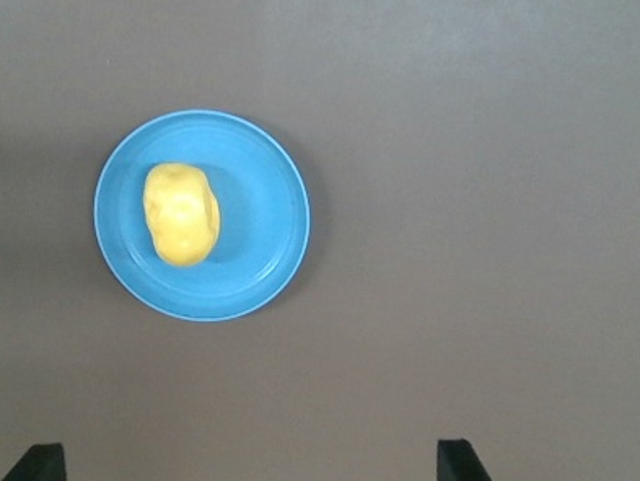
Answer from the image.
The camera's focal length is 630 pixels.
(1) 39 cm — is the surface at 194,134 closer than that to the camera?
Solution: nope
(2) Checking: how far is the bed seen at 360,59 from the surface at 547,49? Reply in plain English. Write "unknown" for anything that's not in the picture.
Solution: unknown
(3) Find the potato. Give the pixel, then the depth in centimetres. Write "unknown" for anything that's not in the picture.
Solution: 179,216, 53.4 cm
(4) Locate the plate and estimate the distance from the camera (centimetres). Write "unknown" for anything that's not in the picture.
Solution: 266,222, 59.0 cm
